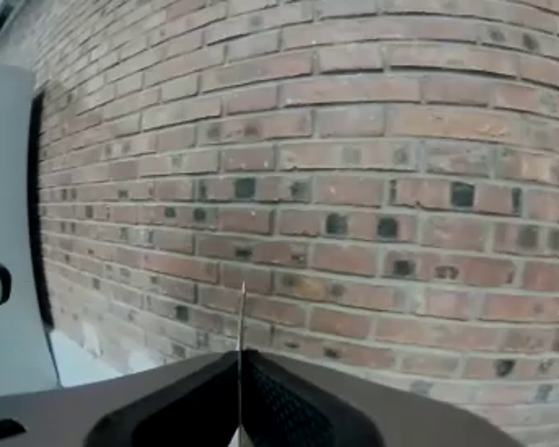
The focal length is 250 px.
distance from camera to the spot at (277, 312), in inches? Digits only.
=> 18.3
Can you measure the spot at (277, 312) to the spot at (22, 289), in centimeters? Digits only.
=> 104.0
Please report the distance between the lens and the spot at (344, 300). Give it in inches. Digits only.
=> 16.8
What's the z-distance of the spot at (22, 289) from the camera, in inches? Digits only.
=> 25.6
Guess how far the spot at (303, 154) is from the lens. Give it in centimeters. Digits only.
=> 42.9
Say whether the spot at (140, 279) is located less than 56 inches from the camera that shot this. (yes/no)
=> yes
